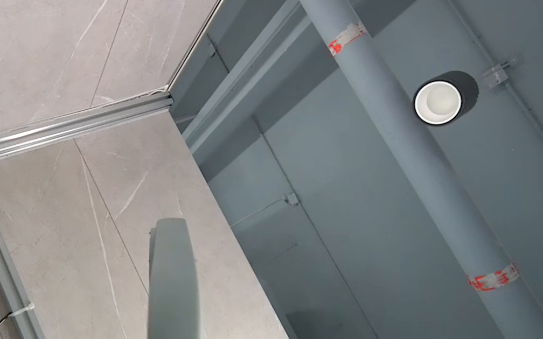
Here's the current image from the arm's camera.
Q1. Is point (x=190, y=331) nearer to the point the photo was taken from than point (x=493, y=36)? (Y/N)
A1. Y

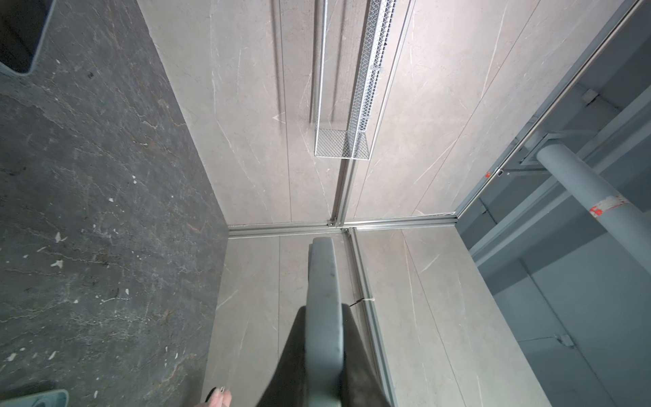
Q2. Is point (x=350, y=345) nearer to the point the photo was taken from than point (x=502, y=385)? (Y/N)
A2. Y

